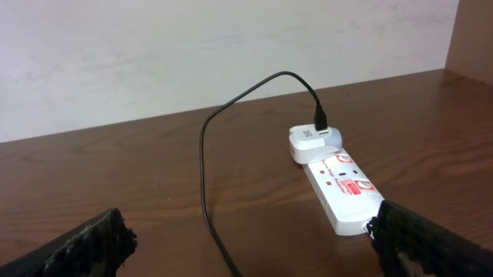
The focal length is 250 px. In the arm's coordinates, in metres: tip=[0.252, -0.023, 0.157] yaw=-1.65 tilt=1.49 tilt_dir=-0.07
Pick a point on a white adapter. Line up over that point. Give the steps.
White adapter: at (309, 142)
Going straight down, the gripper lands: below the image
Error right in the image ≈ 0.071 m
Error up in the image ≈ 0.220 m
Image right, in the arm's axes = (cos(yaw), sin(yaw)) = (cos(-1.65), sin(-1.65)) = (-0.079, -0.997)
Image up, in the arm's axes = (-sin(yaw), cos(yaw)) = (0.997, -0.079)
Move = error right · image right + error up · image up = 0.071 · (-0.079, -0.997) + 0.220 · (0.997, -0.079) = (0.214, -0.088) m
Target = tip + move = (0.252, -0.023) + (0.214, -0.088) = (0.466, -0.111) m
Distance to move = √(0.214² + (-0.088)²) = 0.231 m
Lined up before the move (within 0.02 m)? 0.231 ≥ 0.02, so no
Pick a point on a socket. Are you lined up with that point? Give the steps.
Socket: at (338, 182)
Going straight down, the gripper lands: below the image
Error right in the image ≈ 0.094 m
Error up in the image ≈ 0.169 m
Image right, in the arm's axes = (cos(yaw), sin(yaw)) = (cos(-1.65), sin(-1.65)) = (-0.079, -0.997)
Image up, in the arm's axes = (-sin(yaw), cos(yaw)) = (0.997, -0.079)
Move = error right · image right + error up · image up = 0.094 · (-0.079, -0.997) + 0.169 · (0.997, -0.079) = (0.161, -0.107) m
Target = tip + move = (0.252, -0.023) + (0.161, -0.107) = (0.413, -0.130) m
Distance to move = √(0.161² + (-0.107)²) = 0.193 m
Lined up (within 0.02 m)? 0.193 ≥ 0.02, so no
